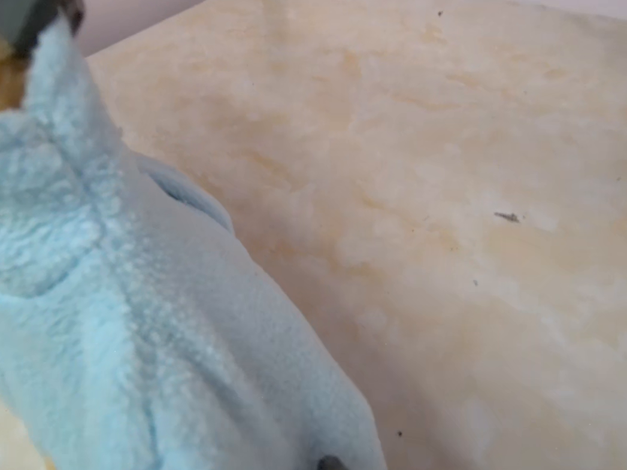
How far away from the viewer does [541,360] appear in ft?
0.759

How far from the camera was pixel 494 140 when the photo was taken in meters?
0.354

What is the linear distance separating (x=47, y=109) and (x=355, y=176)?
0.282m

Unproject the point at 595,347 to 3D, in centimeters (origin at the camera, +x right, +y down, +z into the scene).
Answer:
(13.4, 5.3, 23.7)

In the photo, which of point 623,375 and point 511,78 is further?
point 511,78

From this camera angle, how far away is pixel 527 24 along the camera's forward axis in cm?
48.2

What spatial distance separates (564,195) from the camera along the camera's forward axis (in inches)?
12.26

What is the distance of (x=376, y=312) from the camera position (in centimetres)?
24.7

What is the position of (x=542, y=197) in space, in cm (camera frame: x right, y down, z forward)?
(14.4, -2.2, 31.1)

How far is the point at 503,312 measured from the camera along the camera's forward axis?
250 mm

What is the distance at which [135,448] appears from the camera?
58 mm

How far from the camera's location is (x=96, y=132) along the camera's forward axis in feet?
0.207

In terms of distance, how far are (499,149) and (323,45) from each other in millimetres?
234

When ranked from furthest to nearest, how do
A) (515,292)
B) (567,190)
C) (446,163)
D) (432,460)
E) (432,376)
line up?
(446,163), (567,190), (515,292), (432,376), (432,460)

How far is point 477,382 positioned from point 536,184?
155mm

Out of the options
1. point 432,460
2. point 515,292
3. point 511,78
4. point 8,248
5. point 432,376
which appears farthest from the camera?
point 511,78

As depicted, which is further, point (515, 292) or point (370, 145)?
point (370, 145)

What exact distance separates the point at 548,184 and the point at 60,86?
32.4cm

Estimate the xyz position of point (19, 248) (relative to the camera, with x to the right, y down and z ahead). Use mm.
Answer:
(-48, 2, 57)

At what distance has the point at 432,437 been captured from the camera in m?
0.202

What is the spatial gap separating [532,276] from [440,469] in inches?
4.87

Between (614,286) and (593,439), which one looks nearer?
(593,439)

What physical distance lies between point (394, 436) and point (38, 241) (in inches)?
7.36
